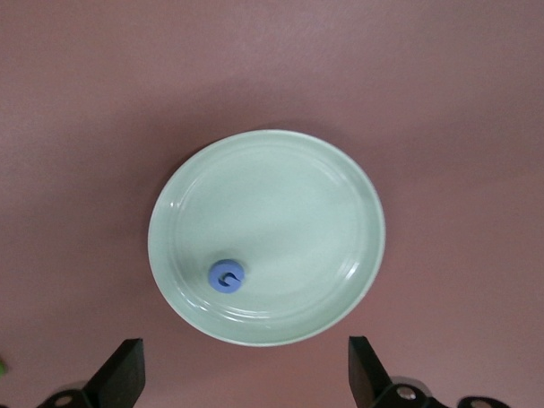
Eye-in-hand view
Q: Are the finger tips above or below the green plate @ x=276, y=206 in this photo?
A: below
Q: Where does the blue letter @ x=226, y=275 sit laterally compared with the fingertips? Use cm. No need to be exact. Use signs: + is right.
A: -3
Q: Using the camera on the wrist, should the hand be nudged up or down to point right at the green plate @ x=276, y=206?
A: up
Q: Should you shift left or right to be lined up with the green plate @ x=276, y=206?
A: right
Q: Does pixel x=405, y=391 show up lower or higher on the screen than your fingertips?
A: lower
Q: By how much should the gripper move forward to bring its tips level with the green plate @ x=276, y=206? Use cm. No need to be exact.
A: 14
